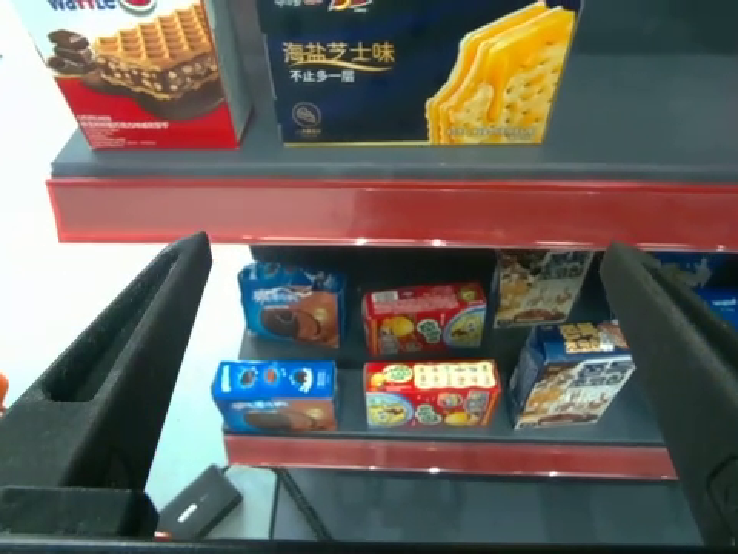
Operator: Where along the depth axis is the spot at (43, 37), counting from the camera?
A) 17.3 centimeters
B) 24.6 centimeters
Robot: B)
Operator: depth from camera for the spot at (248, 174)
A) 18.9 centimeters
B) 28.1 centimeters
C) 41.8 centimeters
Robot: B)
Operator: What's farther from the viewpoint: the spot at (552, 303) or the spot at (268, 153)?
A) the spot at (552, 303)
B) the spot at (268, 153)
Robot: A)
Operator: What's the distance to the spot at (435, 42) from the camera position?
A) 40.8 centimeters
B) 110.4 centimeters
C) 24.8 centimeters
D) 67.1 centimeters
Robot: C)
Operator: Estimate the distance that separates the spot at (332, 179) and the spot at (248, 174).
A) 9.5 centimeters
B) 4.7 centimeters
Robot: B)
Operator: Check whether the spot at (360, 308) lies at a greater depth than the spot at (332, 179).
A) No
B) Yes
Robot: B)
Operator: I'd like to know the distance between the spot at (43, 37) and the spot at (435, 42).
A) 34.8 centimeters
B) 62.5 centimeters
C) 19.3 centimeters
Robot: C)
